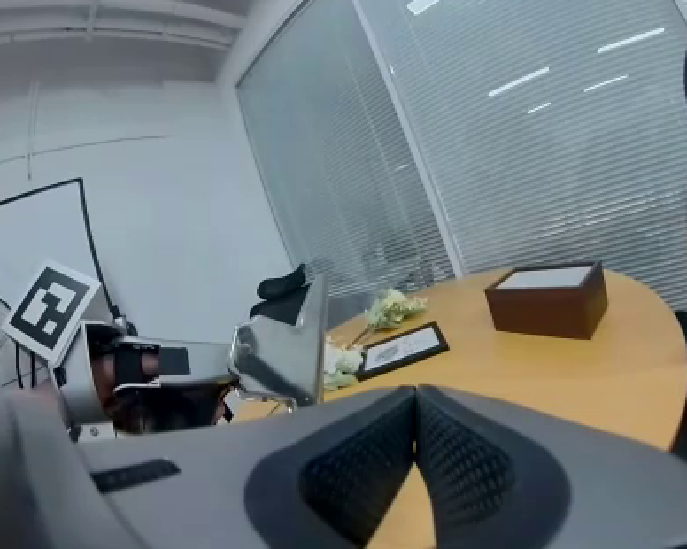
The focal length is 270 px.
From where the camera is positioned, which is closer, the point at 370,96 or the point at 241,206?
the point at 370,96

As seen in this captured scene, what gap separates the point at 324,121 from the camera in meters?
1.241

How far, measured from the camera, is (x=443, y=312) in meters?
0.712

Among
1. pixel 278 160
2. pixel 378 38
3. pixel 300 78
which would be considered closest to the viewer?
pixel 378 38

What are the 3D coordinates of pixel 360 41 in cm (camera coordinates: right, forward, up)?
(1.7, 96.2, 103.5)

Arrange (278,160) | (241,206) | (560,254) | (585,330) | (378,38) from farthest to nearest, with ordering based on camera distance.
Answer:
(241,206)
(278,160)
(378,38)
(560,254)
(585,330)

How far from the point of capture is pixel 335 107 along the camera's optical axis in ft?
3.842

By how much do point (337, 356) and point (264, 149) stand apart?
5.051 feet

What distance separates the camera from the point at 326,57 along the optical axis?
1.110 meters

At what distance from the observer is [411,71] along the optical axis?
85.7 cm

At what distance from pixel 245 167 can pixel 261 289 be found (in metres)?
0.821

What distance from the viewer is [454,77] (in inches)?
29.74

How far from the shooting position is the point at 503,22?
0.562 meters

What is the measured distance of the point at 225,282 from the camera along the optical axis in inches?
65.58

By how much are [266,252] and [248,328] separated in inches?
64.34

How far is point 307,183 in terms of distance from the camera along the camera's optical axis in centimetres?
146.6

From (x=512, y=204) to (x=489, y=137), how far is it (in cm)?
25.2

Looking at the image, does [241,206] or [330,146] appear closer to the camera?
[330,146]

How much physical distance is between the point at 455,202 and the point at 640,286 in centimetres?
68.9

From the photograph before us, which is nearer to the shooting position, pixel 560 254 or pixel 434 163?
pixel 560 254

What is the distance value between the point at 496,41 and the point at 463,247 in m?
0.772

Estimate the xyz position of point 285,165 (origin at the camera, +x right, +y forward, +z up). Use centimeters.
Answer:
(-35.9, 154.4, 63.5)

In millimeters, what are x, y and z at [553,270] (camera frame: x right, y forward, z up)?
(395, 408, 3)
